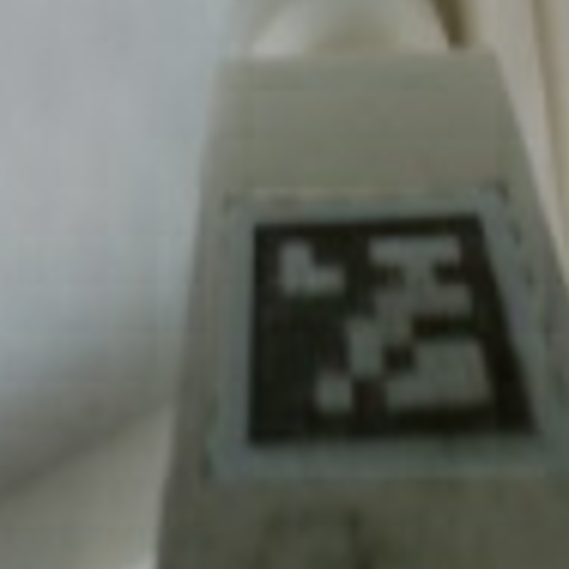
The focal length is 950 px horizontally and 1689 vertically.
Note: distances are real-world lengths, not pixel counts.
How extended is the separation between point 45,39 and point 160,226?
0.022m

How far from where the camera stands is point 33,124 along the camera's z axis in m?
0.139

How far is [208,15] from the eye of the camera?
13.5 cm

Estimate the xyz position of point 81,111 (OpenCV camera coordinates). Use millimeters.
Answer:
(-29, -14, 138)

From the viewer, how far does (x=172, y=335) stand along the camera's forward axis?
0.146 meters

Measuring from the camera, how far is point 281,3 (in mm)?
120

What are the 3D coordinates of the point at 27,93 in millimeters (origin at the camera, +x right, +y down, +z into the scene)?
(-37, -15, 138)

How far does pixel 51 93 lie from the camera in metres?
0.138

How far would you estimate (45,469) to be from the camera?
151 millimetres

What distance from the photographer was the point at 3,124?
139mm

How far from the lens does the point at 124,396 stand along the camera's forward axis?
14.8cm

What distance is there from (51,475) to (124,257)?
0.93 inches

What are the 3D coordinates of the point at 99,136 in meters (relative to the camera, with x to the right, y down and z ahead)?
(-0.027, -0.012, 0.139)

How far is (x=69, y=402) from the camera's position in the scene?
148mm
